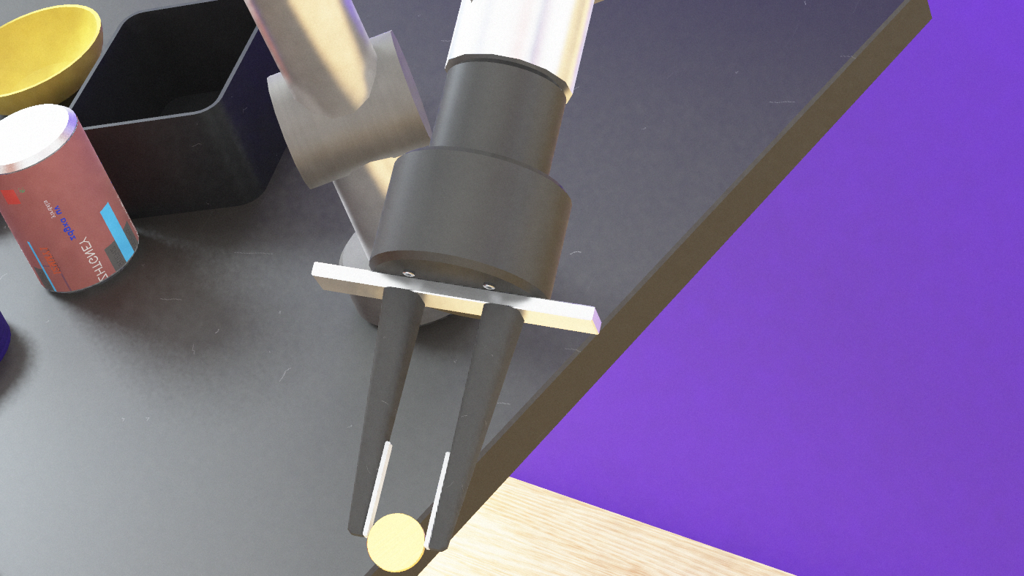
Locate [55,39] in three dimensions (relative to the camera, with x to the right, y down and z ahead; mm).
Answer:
(-358, -195, 1894)

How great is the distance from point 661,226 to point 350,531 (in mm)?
549

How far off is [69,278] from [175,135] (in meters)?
0.119

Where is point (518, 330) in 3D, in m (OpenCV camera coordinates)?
(0.003, 0.017, 0.983)

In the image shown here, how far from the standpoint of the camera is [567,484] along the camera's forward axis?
2.672 meters

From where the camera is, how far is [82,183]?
5.205ft

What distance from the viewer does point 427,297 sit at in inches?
38.90

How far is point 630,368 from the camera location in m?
2.425

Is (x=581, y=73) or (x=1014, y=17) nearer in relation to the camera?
(x=581, y=73)

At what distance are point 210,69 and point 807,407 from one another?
759mm

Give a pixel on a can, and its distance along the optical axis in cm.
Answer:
(61, 201), 158.1 cm

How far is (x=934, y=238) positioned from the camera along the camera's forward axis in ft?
6.509

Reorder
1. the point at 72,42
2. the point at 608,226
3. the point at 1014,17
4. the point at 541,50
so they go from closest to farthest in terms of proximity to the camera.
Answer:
the point at 541,50 → the point at 608,226 → the point at 1014,17 → the point at 72,42

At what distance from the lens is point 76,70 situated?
1.808 metres

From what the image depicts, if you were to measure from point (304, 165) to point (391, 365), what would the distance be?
0.444 m

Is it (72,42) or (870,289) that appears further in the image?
(870,289)

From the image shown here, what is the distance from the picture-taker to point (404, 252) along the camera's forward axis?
3.162ft

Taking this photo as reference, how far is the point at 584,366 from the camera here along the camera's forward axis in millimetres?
1410

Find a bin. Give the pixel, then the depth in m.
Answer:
[178, 80], 1.776 m
